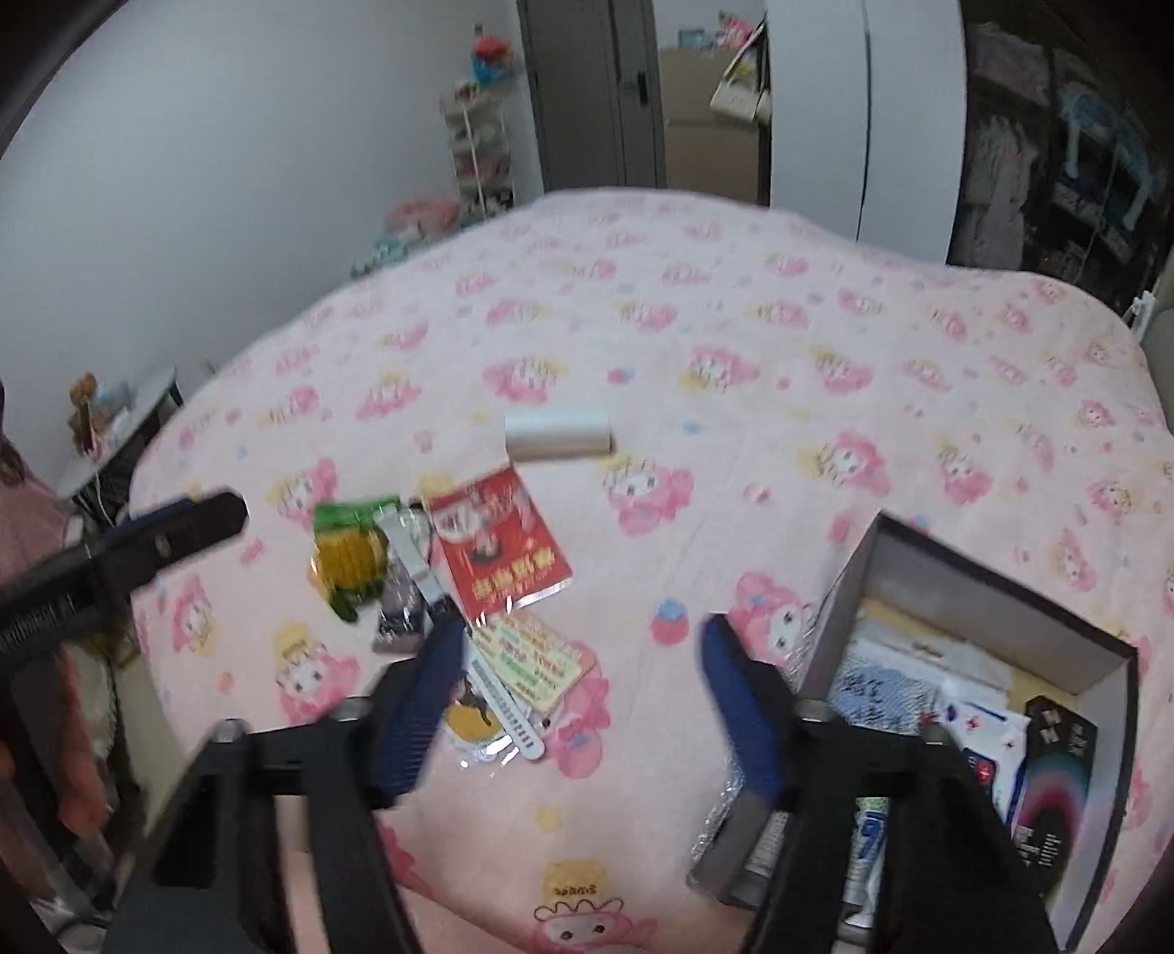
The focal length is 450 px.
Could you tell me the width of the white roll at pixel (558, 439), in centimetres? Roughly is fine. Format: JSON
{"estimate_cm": 5}
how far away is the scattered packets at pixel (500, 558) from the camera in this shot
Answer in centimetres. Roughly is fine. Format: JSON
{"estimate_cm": 36}
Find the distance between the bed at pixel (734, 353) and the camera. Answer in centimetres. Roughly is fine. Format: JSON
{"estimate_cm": 51}
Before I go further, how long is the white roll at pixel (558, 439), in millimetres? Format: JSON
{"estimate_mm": 99}
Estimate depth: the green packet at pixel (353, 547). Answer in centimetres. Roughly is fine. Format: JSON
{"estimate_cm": 34}
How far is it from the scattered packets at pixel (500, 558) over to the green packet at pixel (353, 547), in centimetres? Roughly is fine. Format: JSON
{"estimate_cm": 13}
